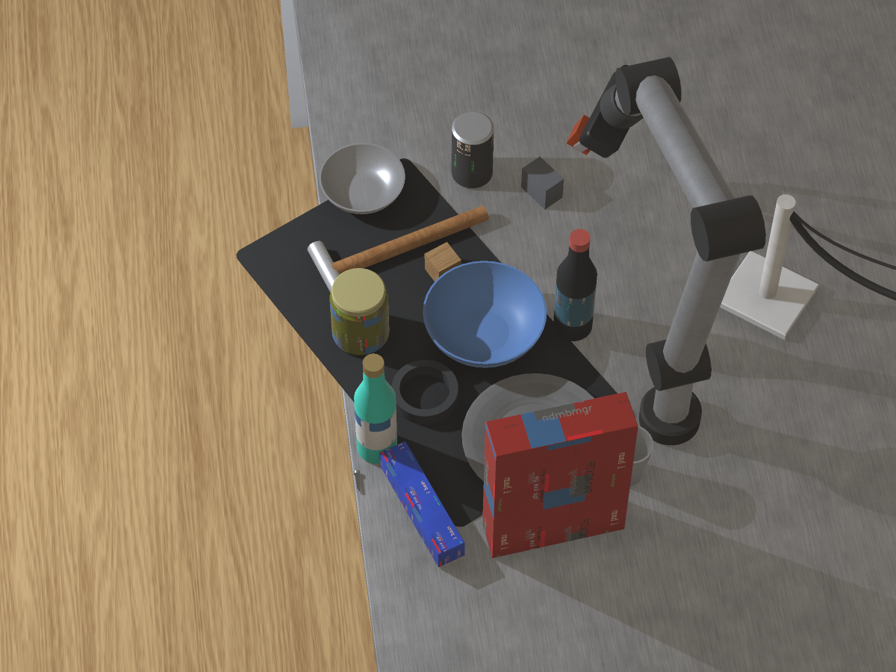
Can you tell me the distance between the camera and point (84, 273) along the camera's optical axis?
15.379ft

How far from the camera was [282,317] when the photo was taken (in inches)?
182.32

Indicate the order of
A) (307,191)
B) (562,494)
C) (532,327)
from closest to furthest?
(562,494), (532,327), (307,191)

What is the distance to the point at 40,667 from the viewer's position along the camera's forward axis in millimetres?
4218

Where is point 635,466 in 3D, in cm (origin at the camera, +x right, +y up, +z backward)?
(27.1, -18.8, -340.1)

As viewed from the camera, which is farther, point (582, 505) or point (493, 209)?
point (493, 209)

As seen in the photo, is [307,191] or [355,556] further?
[307,191]

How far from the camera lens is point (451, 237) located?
146.06 inches

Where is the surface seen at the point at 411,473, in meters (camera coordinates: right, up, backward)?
(-0.054, -0.199, -3.430)

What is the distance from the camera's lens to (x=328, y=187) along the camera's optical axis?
3.739 m

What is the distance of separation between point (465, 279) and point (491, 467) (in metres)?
0.485

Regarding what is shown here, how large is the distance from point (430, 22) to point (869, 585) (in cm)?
123.1

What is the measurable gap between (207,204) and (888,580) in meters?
1.895

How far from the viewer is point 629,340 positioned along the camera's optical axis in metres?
3.607

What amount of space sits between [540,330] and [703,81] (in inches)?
23.87

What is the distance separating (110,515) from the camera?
4388 millimetres

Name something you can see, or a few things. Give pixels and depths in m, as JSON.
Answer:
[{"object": "hammer", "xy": [393, 246], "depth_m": 3.670}, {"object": "jar", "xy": [359, 311], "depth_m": 3.490}]

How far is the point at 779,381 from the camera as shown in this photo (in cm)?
356.7
